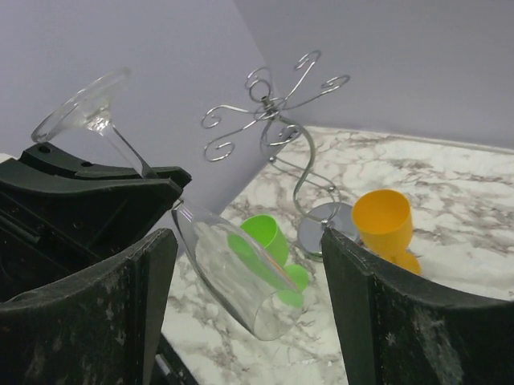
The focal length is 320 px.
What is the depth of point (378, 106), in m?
0.776
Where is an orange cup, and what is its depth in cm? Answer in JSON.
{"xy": [385, 219], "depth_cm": 49.7}
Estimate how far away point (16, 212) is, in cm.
20.0
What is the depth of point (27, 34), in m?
0.572
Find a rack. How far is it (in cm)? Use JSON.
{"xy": [269, 105], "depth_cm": 47.2}
